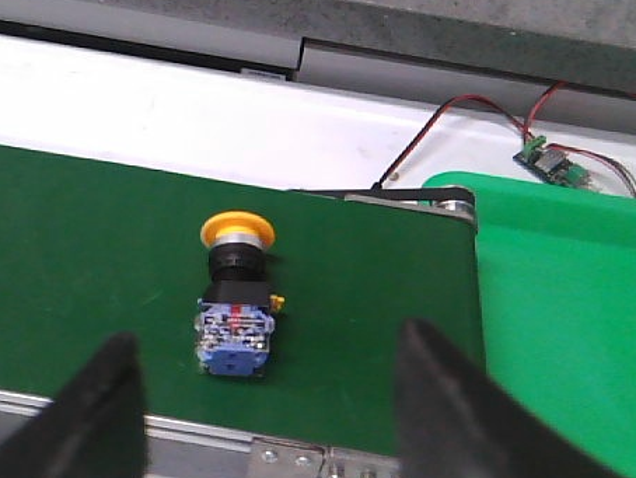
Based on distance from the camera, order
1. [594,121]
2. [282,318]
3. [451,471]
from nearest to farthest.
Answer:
[451,471], [282,318], [594,121]

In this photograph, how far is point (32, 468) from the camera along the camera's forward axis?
77mm

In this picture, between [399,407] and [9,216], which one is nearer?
[399,407]

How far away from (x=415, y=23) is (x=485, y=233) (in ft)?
0.531

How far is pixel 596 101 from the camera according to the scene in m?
0.576

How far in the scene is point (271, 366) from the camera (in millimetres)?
337

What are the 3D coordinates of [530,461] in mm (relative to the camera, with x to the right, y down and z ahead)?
(23, 25, 82)

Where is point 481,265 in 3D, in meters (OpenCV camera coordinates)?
(0.110, 0.017, 0.482)

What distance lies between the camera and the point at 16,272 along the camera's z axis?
34.3 centimetres

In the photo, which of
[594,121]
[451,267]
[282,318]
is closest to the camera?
[282,318]

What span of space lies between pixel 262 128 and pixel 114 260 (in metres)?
0.211

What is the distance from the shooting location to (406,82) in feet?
1.876

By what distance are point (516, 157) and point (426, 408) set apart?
0.485m

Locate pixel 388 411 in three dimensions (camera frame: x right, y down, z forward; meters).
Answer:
(0.033, 0.080, 0.334)

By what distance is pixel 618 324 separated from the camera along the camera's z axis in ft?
1.541

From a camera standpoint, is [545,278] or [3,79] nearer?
[545,278]

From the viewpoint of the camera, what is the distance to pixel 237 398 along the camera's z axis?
324 millimetres

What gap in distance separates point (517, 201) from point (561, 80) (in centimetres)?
12.9

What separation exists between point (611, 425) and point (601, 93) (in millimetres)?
541

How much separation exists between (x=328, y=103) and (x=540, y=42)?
16.5cm

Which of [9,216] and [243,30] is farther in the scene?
[243,30]

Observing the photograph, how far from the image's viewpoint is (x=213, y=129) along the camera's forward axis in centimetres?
52.4

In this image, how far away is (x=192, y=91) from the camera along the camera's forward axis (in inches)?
21.52
